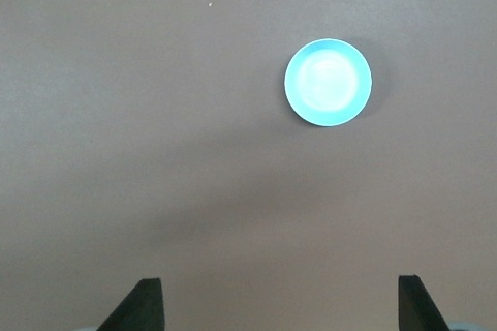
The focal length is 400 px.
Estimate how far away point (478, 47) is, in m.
0.587
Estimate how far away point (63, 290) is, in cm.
66.8
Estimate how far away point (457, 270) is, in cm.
65.5
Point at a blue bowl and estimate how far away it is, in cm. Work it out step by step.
Position in the image: (328, 82)
Edge pixels: (328, 38), (328, 126)
Apparent span = 126 - 38 = 88 px
Physical span ≈ 12.6 cm
Depth = focal length × physical span / apparent span = 400 × 12.6 / 88 = 57.3 cm
